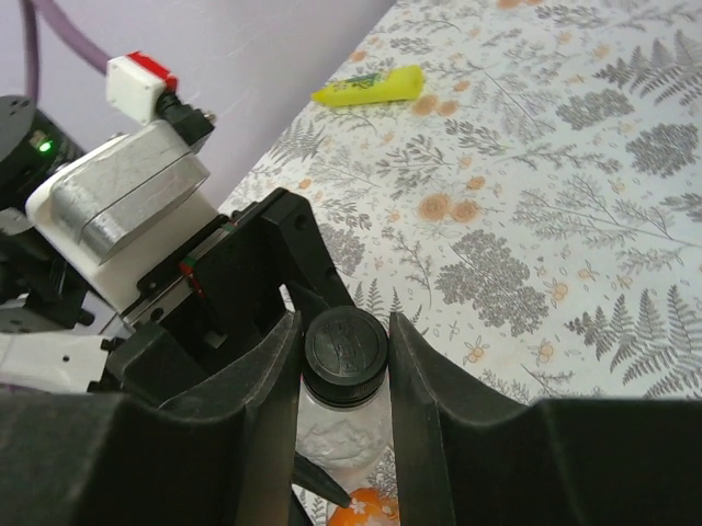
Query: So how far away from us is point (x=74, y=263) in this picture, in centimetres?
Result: 15cm.
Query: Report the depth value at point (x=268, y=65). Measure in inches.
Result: 29in.
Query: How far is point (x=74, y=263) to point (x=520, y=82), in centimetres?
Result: 54cm.
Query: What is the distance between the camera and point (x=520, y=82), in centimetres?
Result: 53cm.
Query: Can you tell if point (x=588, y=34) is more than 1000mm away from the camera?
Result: No.
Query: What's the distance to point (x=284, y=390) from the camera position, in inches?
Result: 3in.
